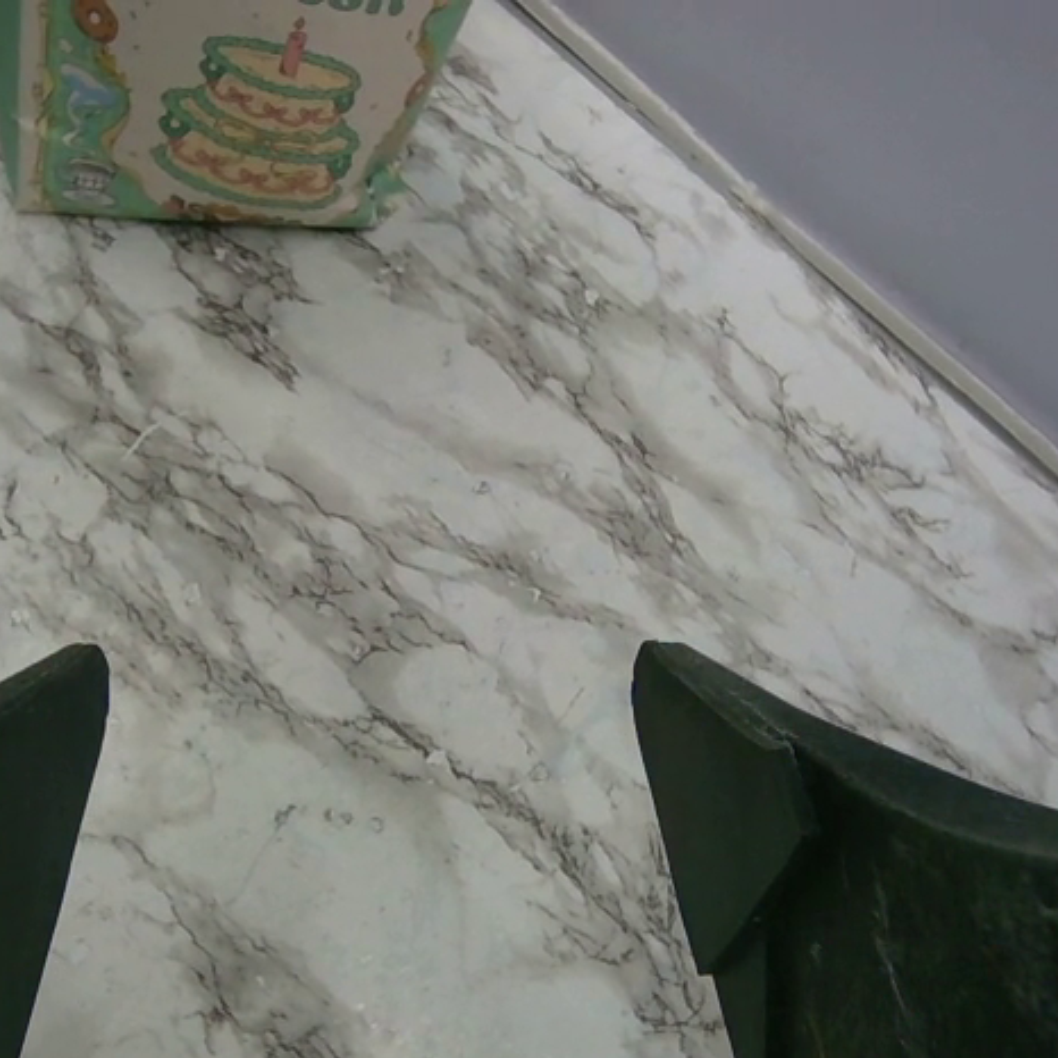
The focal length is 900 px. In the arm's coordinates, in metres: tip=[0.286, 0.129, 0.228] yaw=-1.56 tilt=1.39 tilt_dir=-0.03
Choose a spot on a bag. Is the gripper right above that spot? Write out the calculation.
Bag: at (262, 112)
Going straight down, the gripper lands at: (267, 873)
Error right in the image ≈ -0.029 m
Error up in the image ≈ 0.301 m
Image right, in the arm's axes = (cos(yaw), sin(yaw)) = (cos(-1.56), sin(-1.56)) = (0.011, -1.000)
Image up, in the arm's axes = (-sin(yaw), cos(yaw)) = (1.000, 0.011)
Move = error right · image right + error up · image up = -0.029 · (0.011, -1.000) + 0.301 · (1.000, 0.011) = (0.301, 0.032) m
Goal = tip + move = (0.286, 0.129) + (0.301, 0.032) = (0.587, 0.161) m
Distance to move = √(0.301² + 0.032²) = 0.303 m
Lined up (within 0.02 m)? 0.303 ≥ 0.02, so no
